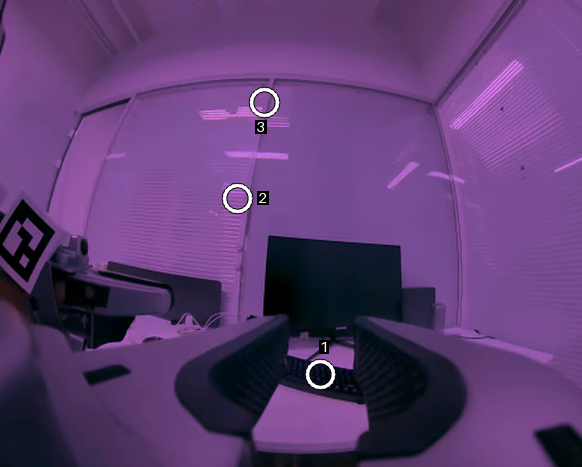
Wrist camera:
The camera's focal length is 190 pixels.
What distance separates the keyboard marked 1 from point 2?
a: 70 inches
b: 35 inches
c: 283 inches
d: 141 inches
b: 35 inches
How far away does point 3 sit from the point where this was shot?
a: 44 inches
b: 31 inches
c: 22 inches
a: 44 inches
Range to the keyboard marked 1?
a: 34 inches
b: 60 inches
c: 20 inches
c: 20 inches
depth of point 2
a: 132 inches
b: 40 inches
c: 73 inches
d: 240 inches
b: 40 inches
